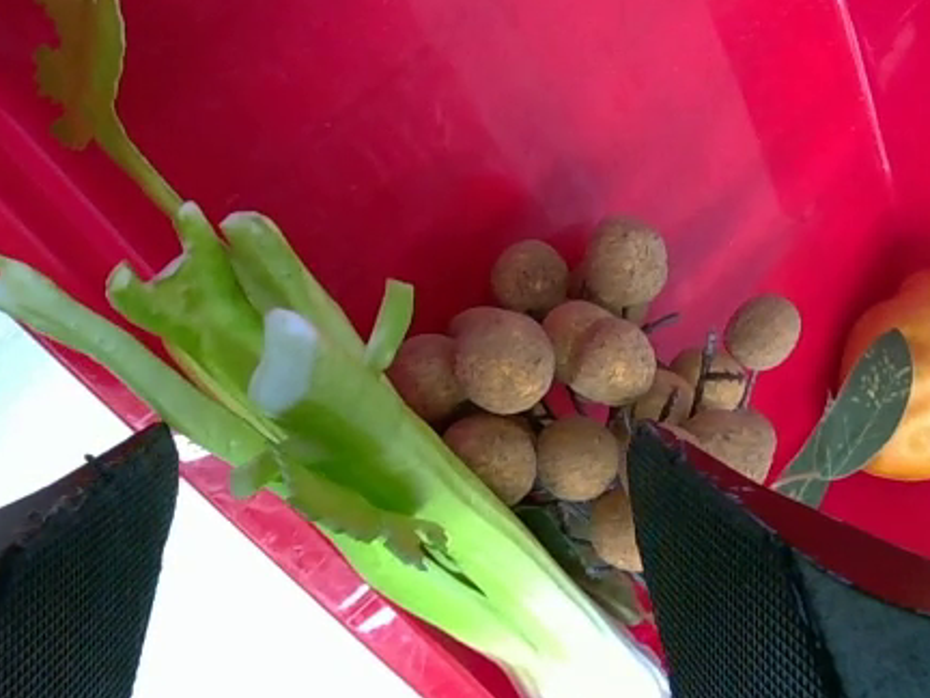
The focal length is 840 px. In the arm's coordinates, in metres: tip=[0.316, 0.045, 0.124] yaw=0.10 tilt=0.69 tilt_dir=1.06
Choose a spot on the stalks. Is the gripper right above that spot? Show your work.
Stalks: at (358, 462)
Where the gripper would land: (390, 413)
Gap right in the picture ≈ -0.006 m
Gap up in the picture ≈ -0.009 m
Picture right, in the arm's axes = (cos(yaw), sin(yaw)) = (cos(0.10), sin(0.10)) = (0.995, 0.100)
Picture up, in the arm's axes = (-sin(yaw), cos(yaw)) = (-0.100, 0.995)
Move = gap right × picture right + gap up × picture up = -0.006 × (0.995, 0.100) + (-0.009) × (-0.100, 0.995) = (-0.005, -0.010) m
Target = tip + move = (0.316, 0.045) + (-0.005, -0.010) = (0.311, 0.035) m
Length of the move = √((-0.005)² + (-0.010)²) = 0.011 m
Lined up (within 0.02 m)? 0.011 < 0.02, so yes
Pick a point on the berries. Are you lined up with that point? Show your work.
Berries: at (614, 358)
Where the gripper would land: (390, 413)
Gap right in the picture ≈ 0.079 m
Gap up in the picture ≈ -0.015 m, after correcting for the viewing angle (in raw pixels, the point is above the landing spot)
Picture right, in the arm's axes = (cos(yaw), sin(yaw)) = (cos(0.10), sin(0.10)) = (0.995, 0.100)
Picture up, in the arm's axes = (-sin(yaw), cos(yaw)) = (-0.100, 0.995)
Move = gap right × picture right + gap up × picture up = 0.079 × (0.995, 0.100) + (-0.015) × (-0.100, 0.995) = (0.080, -0.007) m
Target = tip + move = (0.316, 0.045) + (0.080, -0.007) = (0.396, 0.038) m
Length of the move = √(0.080² + (-0.007)²) = 0.080 m
Lined up (within 0.02 m)? 0.080 ≥ 0.02, so no
